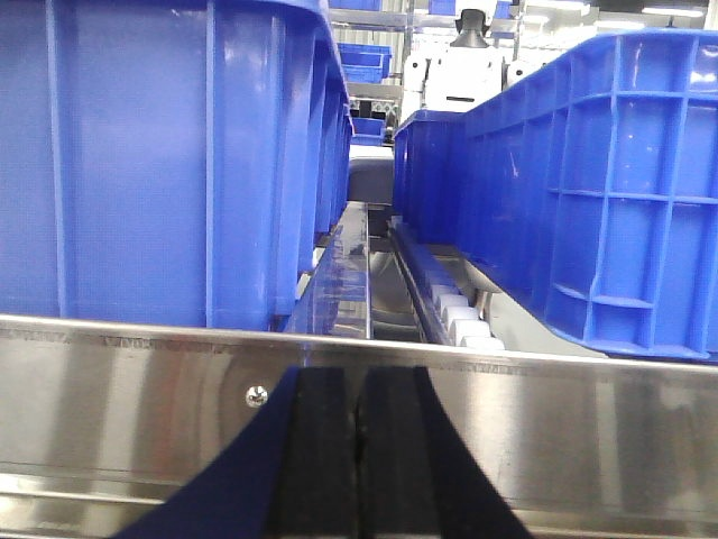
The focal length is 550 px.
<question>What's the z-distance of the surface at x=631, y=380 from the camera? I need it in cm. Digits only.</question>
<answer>25.4</answer>
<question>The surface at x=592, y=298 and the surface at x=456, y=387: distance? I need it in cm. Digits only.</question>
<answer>8.4</answer>
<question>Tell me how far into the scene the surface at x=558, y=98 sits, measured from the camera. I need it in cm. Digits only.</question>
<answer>31.2</answer>
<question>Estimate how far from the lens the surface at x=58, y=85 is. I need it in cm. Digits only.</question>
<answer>23.5</answer>
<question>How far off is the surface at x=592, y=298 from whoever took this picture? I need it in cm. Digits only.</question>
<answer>26.7</answer>
